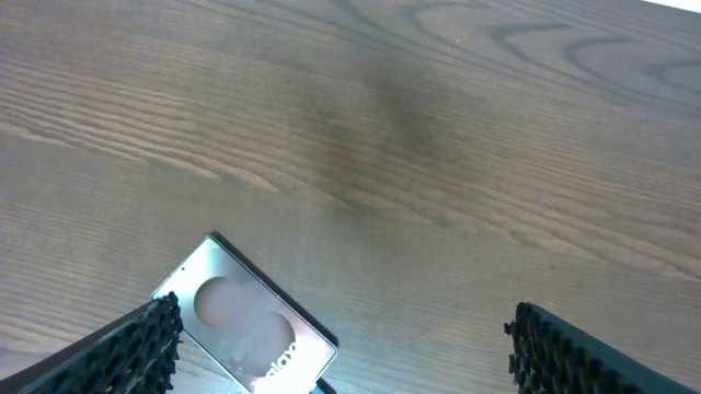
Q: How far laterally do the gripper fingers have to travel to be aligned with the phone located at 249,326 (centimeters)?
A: left: 9.4
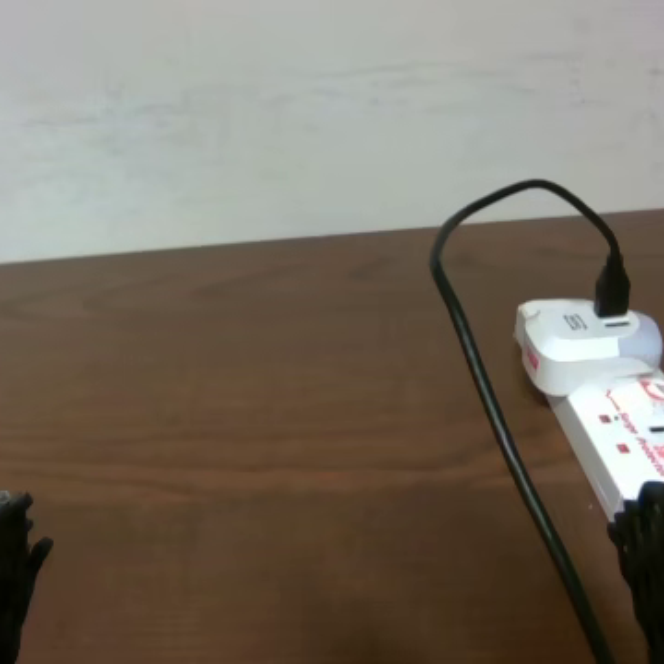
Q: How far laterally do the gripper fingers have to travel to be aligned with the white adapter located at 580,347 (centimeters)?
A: right: 14.4
